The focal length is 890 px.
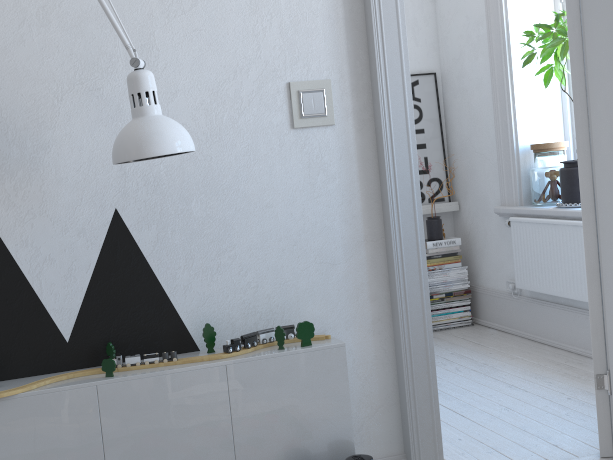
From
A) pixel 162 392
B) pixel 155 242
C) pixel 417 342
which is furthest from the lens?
pixel 417 342

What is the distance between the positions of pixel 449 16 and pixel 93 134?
3.67 m

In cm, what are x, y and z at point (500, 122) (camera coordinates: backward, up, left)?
(-507, 61, -110)

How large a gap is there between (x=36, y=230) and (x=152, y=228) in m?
0.30

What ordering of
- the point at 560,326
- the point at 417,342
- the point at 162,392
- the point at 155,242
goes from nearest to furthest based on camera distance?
1. the point at 162,392
2. the point at 155,242
3. the point at 417,342
4. the point at 560,326

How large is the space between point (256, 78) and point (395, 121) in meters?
0.41

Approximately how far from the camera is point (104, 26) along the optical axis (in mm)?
2298

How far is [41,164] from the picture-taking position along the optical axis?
2.27 m

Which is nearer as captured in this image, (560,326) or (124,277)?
(124,277)

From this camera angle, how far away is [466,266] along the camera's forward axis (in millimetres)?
5503

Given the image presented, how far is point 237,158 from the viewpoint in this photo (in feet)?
7.96

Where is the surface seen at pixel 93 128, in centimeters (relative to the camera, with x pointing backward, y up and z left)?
(-230, 27, 56)

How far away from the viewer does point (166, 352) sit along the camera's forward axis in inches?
89.8

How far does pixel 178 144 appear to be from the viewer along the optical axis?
6.73 feet

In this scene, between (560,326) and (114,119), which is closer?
(114,119)

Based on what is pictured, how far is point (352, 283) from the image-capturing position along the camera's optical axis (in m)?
2.55

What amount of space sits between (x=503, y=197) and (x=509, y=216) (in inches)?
5.0

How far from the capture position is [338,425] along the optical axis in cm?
236

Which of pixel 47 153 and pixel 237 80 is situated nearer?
pixel 47 153

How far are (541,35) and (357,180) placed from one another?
2538 millimetres

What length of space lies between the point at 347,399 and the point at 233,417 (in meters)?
0.31

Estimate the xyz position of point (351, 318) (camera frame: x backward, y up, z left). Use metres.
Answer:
(-2.55, -0.25, -0.13)

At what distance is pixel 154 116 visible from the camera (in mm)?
2077
